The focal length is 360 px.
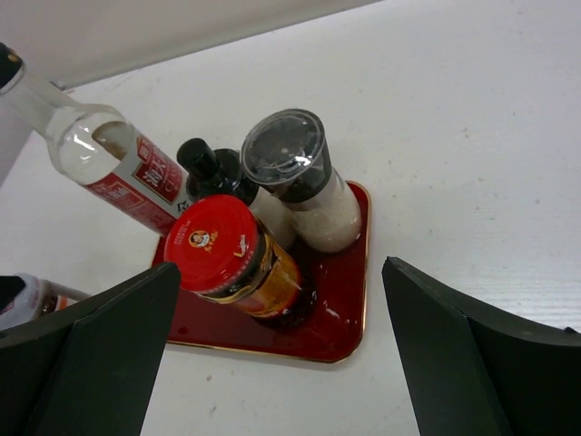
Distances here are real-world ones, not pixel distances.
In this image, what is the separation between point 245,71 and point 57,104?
32.6cm

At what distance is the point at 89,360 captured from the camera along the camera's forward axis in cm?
8.3

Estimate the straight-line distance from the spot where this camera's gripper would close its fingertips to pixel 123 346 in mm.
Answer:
67

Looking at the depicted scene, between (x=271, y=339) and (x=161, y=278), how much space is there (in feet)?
0.693

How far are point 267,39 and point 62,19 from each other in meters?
0.381

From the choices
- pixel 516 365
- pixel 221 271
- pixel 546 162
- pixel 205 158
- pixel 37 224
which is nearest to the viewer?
pixel 516 365

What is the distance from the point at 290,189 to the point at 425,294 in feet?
0.488

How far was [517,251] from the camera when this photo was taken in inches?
11.04

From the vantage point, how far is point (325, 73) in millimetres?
454

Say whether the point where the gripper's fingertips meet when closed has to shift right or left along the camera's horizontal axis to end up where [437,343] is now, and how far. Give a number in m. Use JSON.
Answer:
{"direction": "right", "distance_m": 0.044}

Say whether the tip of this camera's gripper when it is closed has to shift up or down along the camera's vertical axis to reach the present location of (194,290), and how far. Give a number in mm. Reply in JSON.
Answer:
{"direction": "down", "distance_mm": 22}

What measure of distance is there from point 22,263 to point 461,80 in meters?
0.625

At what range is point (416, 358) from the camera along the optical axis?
0.111 m

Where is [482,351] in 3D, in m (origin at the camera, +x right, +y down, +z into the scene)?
(0.039, 0.026, 0.072)

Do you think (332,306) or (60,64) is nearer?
(332,306)

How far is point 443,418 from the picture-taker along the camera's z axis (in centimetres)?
9.1

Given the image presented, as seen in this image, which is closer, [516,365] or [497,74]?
[516,365]

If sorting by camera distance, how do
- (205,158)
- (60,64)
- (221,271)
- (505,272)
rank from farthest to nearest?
1. (60,64)
2. (505,272)
3. (205,158)
4. (221,271)

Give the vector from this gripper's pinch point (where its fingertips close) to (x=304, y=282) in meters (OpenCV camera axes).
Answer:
(0.015, 0.032, 0.150)

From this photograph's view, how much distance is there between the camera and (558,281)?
262mm

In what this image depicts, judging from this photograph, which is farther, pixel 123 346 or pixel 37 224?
pixel 37 224

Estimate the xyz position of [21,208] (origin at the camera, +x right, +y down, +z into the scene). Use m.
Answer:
(-0.447, -0.021, 0.582)

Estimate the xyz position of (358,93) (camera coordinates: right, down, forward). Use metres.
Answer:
(0.077, -0.150, 0.418)

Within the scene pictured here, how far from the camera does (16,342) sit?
0.068m

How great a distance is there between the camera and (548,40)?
355 mm

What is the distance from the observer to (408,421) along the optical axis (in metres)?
0.257
